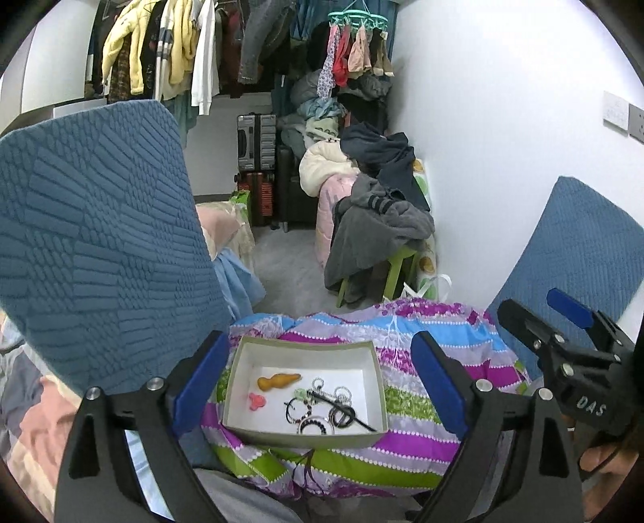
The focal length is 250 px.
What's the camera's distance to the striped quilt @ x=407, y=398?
42.7 cm

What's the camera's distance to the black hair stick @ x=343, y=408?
40.8 cm

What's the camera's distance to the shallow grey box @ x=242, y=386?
40.1 cm

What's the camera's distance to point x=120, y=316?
18.7 cm

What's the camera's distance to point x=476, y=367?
48.9 cm

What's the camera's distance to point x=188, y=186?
34.8 cm

